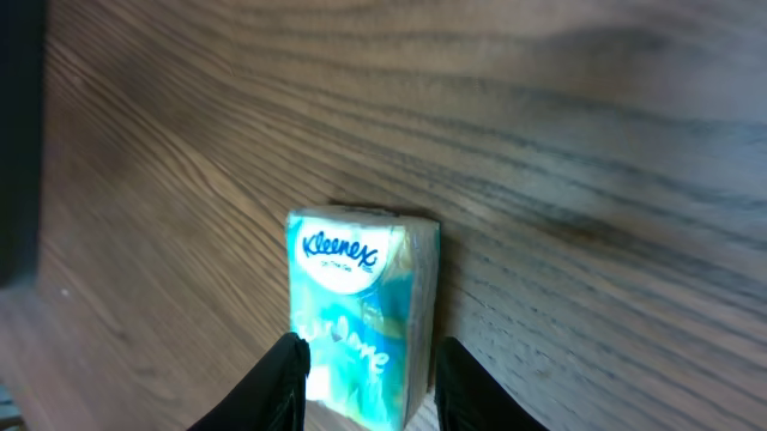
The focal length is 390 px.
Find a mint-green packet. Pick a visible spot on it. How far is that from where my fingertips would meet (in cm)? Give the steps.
Where the fingertips would meet: at (379, 356), depth ≈ 9.5 cm
Mint-green packet: at (363, 252), depth ≈ 12.5 cm
Forward = object depth − fingertip depth = 12.5 − 9.5 = 3.0 cm
Right of the fingertips ≈ -0.5 cm
Down from the fingertips ≈ -2.3 cm
Distance = √(forward² + right² + down²) = √(3.0² + (-0.5)² + (-2.3)²) = 3.8 cm
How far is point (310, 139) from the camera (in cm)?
16.7
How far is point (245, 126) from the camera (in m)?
0.186
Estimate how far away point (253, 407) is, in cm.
6.0
